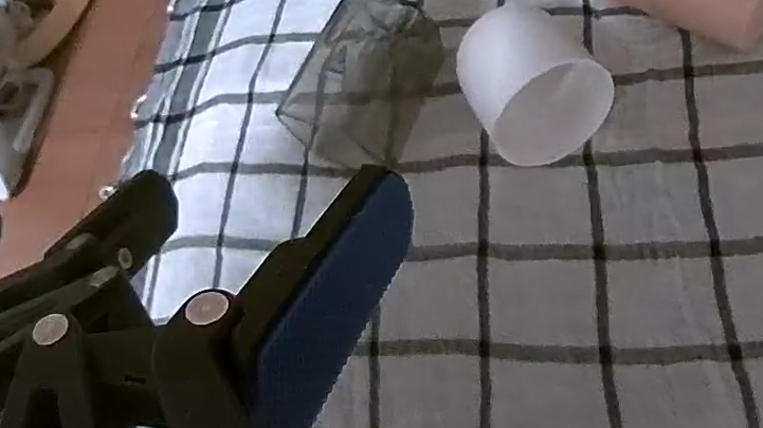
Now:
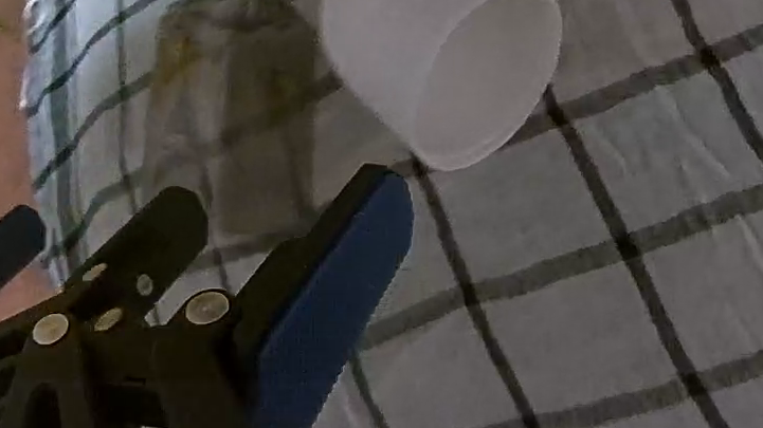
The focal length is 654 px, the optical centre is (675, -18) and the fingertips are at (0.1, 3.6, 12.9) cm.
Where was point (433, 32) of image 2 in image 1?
[525, 73]
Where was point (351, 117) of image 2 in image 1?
[452, 114]
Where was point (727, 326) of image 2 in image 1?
[641, 325]
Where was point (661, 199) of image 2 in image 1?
[632, 230]
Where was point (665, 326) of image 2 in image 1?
[602, 311]
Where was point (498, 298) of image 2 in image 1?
[500, 258]
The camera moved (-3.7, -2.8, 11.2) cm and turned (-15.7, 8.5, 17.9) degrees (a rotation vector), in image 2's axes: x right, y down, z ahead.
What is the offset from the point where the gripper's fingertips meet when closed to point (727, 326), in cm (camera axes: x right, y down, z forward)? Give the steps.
In image 1: (641, 325)
Lens distortion: large, but it mostly cancels out here
Corrected for the turn = (641, 325) rotated by (15.7, -8.5, -17.9) degrees = (623, 133)
Disparity in y = 133 - 326 = -193 px
Pixels from centre = 133 - (-18) = 151 px
Depth = (focal length * move down - pixels from centre * move ahead) / disparity = (654 * (-2.8) - 151 * 11.2) / (-193) = (-1831.2 - 1691.2) / (-193) = -3522.4 / (-193) = 18.3 cm
Right of the camera ~ 1.6 cm
Down from the camera ~ 10.8 cm
Offset = (right, down, depth) - fingertips = (1.6, 10.8, 18.3) - (0.1, 3.6, 12.9) = (1.5, 7.2, 5.4) cm
Between the fingers? no
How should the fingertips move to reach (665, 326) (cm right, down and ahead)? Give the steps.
In image 1: (602, 311)
Lens distortion: large, but it mostly cancels out here
Corrected for the turn = (602, 311) rotated by (15.7, -8.5, -17.9) degrees = (585, 135)
Disparity in y = 135 - 326 = -191 px
Pixels from centre = 135 - (-18) = 153 px
Depth = (focal length * move down - pixels from centre * move ahead) / disparity = (654 * (-2.8) - 153 * 11.2) / (-191) = (-1831.2 - 1713.6) / (-191) = -3544.8 / (-191) = 18.6 cm
Right of the camera ~ -0.3 cm
Down from the camera ~ 10.9 cm
Offset = (right, down, depth) - fingertips = (-0.3, 10.9, 18.6) - (0.1, 3.6, 12.9) = (-0.4, 7.3, 5.7) cm
Between the fingers? no
